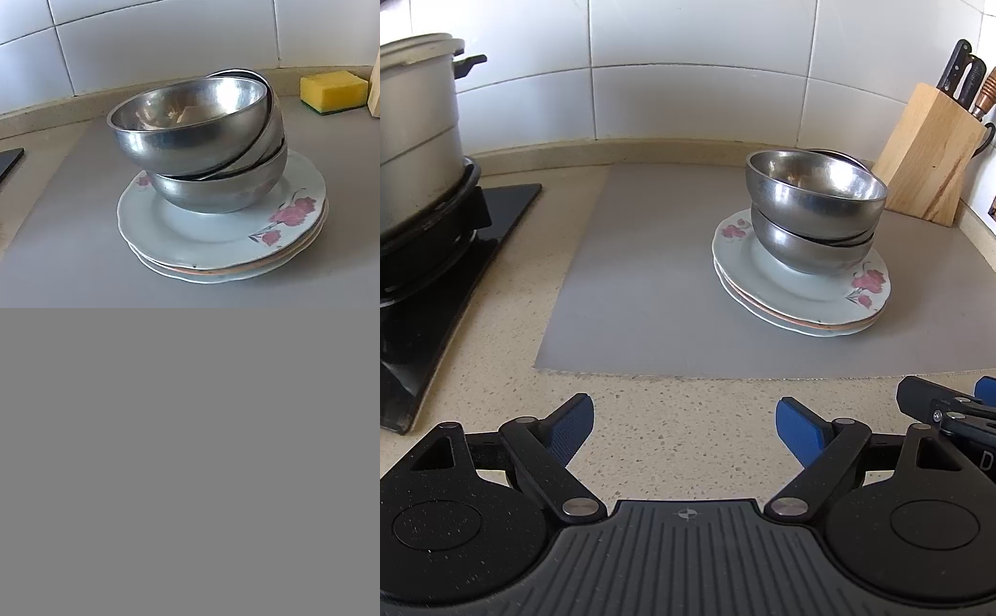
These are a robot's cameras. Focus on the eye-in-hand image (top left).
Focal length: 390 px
(1) please estimate depth for the surface at 71,71
(in millimeters) Roughly is fine. Tell me briefly.
Solution: Roughly 608 mm.
(2) Camera-to-yellow sponge at pixel 333,90 range (millimeters)? Roughly is fine. Tell me briefly.
Solution: 479 mm.
(3) Less than 680 mm from the camera: is that where the surface at 11,189 is? True or false?
Solution: true
